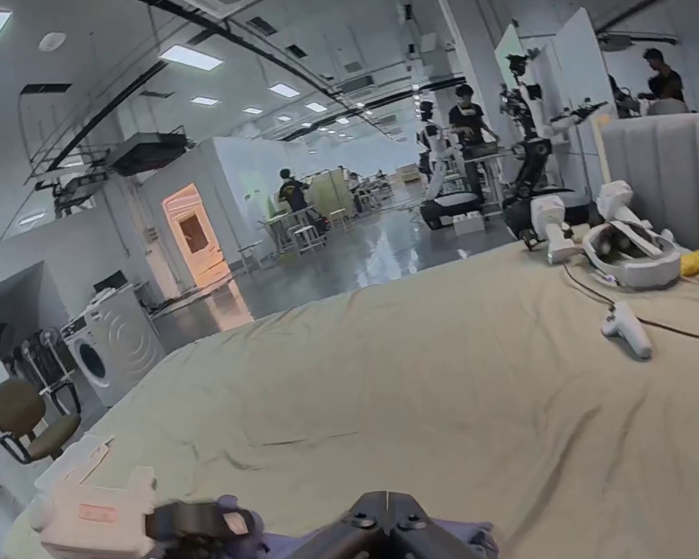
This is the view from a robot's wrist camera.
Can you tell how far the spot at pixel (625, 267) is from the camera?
57.7 centimetres.
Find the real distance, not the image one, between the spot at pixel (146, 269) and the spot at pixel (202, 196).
203.9 centimetres.
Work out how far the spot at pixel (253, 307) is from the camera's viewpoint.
398.2 centimetres.
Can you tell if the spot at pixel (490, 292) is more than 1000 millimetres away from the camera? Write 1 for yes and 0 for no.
0
